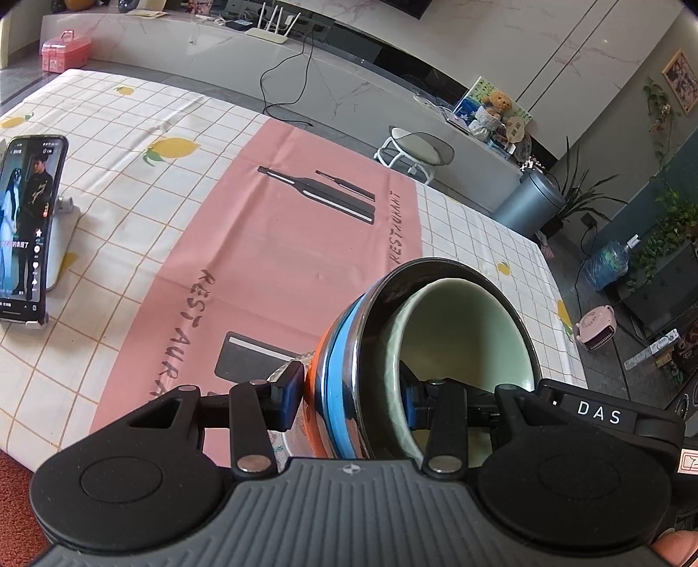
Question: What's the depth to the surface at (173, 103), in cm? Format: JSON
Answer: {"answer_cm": 40.3}

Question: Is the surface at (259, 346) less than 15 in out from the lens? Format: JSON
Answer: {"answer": true}

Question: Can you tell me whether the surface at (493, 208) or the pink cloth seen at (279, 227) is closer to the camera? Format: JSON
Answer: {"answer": "pink cloth seen at (279, 227)"}

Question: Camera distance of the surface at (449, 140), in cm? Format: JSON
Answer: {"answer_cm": 137.0}

